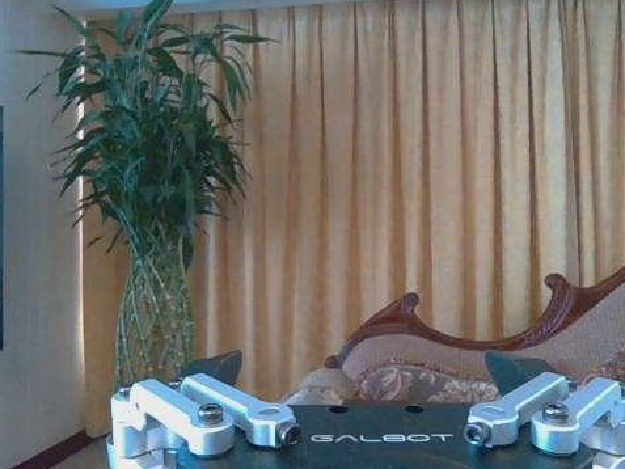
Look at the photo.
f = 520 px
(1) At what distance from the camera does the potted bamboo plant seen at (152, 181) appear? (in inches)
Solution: 79.3 inches.
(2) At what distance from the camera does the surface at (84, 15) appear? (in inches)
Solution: 107.4 inches.
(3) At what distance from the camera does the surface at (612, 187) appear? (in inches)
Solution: 95.4 inches.
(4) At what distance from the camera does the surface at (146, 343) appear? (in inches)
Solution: 85.4 inches.
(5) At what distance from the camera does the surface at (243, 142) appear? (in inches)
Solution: 108.2 inches.
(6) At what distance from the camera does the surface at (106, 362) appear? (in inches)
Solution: 107.4 inches.
